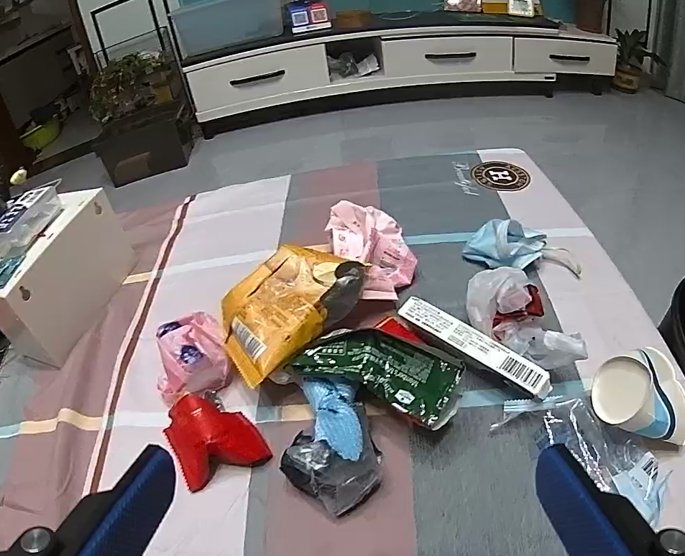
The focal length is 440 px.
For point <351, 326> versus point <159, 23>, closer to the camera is point <351, 326>.
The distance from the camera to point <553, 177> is 1.31 metres.
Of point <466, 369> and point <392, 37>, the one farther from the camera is point <392, 37>.
